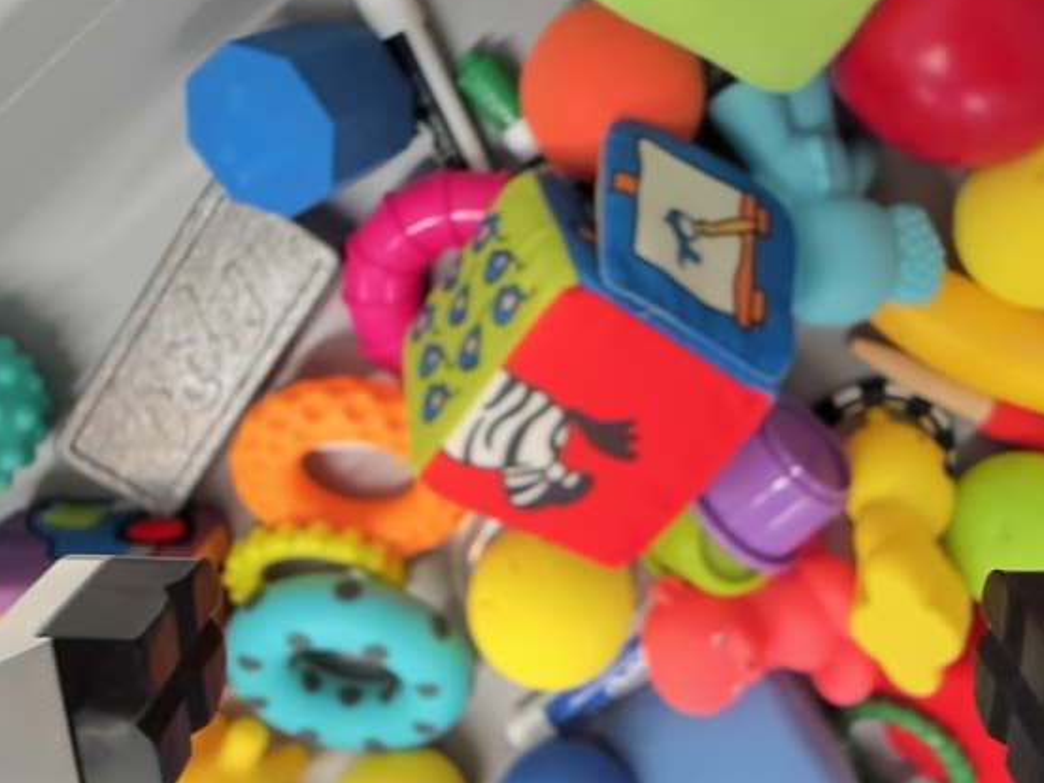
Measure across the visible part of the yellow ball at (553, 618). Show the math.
Real size: about 6.1 cm
Edge pixels: (465, 590), (625, 642)
Apparent size = sqrt((625 - 465)^2 + (642 - 590)^2) = 168 px
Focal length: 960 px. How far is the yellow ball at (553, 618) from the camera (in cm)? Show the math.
Distance from the camera = focal length * real size / apparent size = 960 * 6.1 / 168 = 34.9 cm
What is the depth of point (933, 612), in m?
0.323
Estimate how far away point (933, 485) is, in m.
0.350
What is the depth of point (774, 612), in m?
0.360
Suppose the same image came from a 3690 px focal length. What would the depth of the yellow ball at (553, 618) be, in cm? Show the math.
Distance from the camera = focal length * real size / apparent size = 3690 * 6.1 / 168 = 134.0 cm
